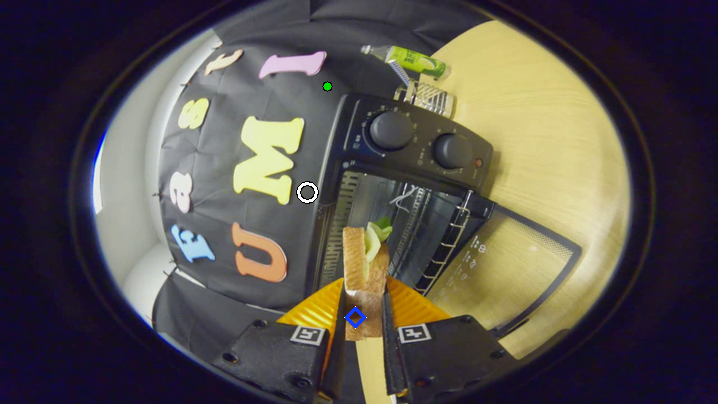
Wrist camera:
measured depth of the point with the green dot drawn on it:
20 in
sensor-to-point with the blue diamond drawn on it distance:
4 in
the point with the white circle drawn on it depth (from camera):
24 in
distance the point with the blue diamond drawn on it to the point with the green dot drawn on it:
29 in
